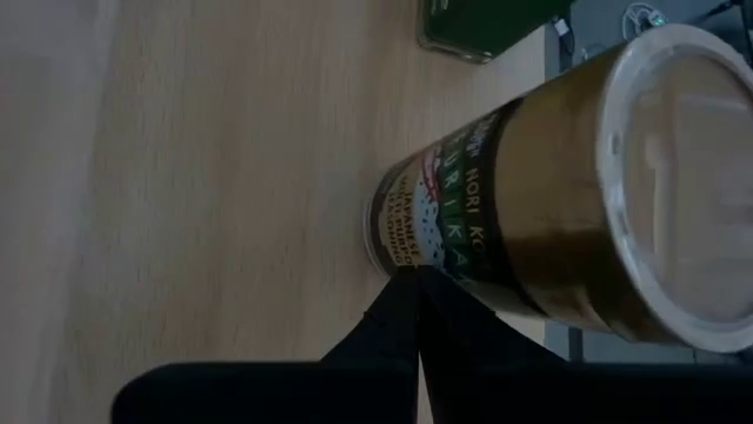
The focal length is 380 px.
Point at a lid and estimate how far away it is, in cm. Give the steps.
Position in the image: (675, 125)
Opposite edges: (675, 26), (675, 333)
Size in pixels = 333 − 26 = 307 px
True size ≈ 5.7 cm
Distance from the camera = focal length × true size ÷ size in pixels = 380 × 5.7 ÷ 307 = 7.1 cm
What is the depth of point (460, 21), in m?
0.161
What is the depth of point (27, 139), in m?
0.118
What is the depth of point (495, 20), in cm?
15.6
